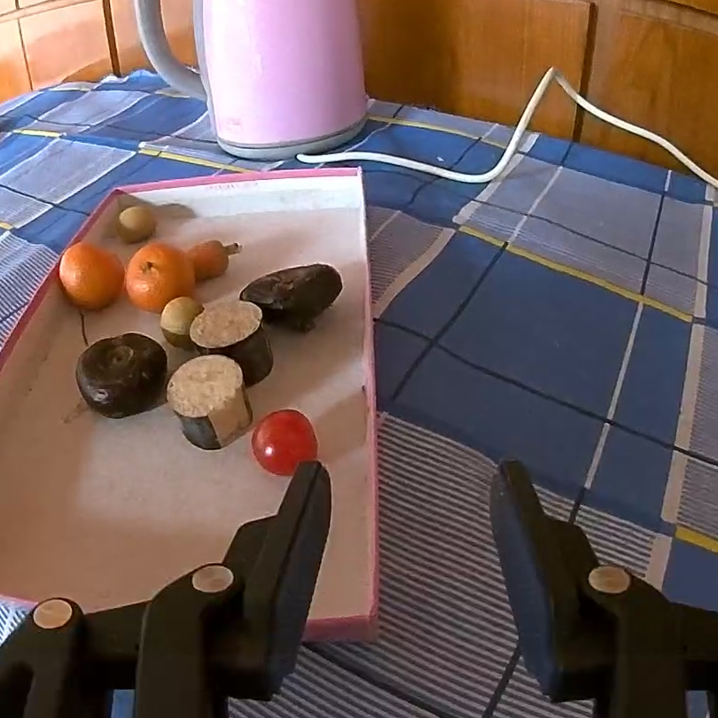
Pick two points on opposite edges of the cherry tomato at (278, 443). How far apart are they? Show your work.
True size ≈ 2.6 cm
Edges: (254, 459), (312, 423)
Apparent size = √((312 - 254)² + (459 - 423)²) = 68 px
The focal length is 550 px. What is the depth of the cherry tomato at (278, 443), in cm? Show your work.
Depth = focal length × true size / apparent size = 550 × 2.6 / 68 = 21.0 cm
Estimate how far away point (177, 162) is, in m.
0.45
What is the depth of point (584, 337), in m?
0.29
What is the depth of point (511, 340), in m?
0.28
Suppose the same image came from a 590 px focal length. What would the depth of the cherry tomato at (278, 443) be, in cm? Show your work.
Depth = focal length × true size / apparent size = 590 × 2.6 / 68 = 22.6 cm
